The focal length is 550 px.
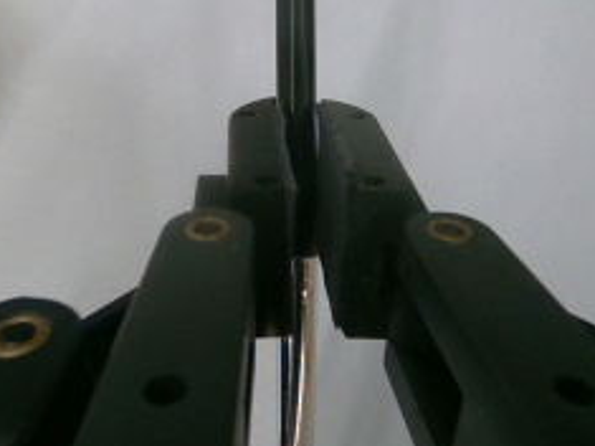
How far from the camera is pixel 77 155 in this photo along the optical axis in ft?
0.624

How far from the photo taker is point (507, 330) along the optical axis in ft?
0.206

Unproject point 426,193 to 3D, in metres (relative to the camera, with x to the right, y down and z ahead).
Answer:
(0.041, -0.009, 0.177)

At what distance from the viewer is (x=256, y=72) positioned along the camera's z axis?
0.190 metres

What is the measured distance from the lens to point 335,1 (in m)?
0.193

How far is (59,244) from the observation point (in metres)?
0.185

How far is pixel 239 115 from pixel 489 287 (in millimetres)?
60

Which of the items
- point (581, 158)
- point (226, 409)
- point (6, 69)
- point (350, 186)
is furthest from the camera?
point (6, 69)

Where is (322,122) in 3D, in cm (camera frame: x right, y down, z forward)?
(0.5, -1.9, 10.5)

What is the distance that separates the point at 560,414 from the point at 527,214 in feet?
0.430

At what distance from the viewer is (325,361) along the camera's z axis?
0.170 meters

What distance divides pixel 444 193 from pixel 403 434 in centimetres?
7.4

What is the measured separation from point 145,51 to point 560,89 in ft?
0.469

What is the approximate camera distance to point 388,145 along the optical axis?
0.318ft

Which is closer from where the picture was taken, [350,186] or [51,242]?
[350,186]

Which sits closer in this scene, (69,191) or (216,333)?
(216,333)

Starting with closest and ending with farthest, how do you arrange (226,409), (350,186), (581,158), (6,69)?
(226,409) → (350,186) → (581,158) → (6,69)

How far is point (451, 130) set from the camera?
7.13 inches

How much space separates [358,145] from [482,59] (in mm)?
111

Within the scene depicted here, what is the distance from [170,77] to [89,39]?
37 millimetres

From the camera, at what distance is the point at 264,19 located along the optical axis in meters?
0.194

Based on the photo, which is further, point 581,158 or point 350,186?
point 581,158

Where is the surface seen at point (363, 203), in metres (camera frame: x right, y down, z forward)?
(0.010, -0.003, 0.084)
